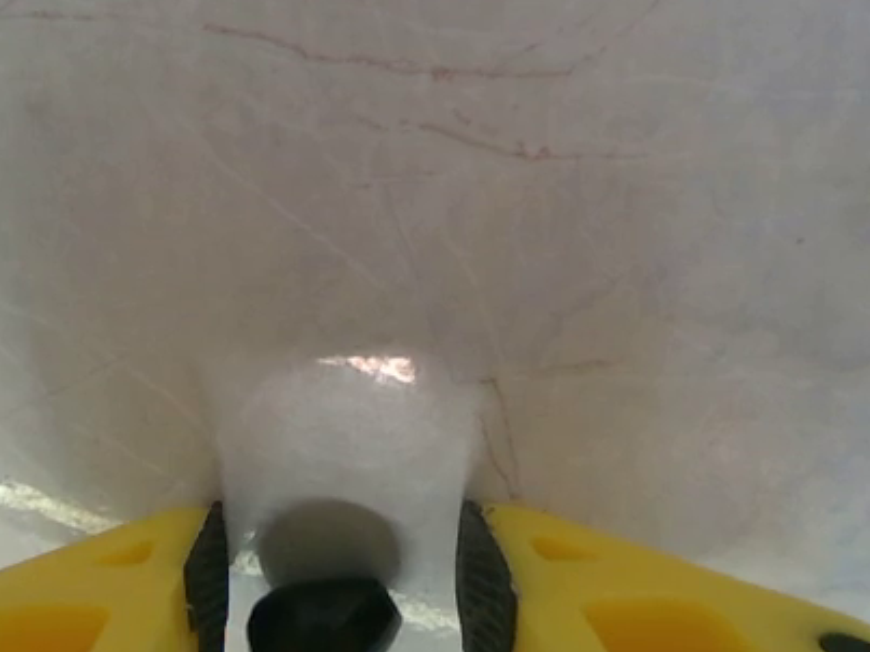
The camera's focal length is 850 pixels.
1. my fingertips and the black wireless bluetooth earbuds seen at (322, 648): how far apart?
10 millimeters in a straight line.
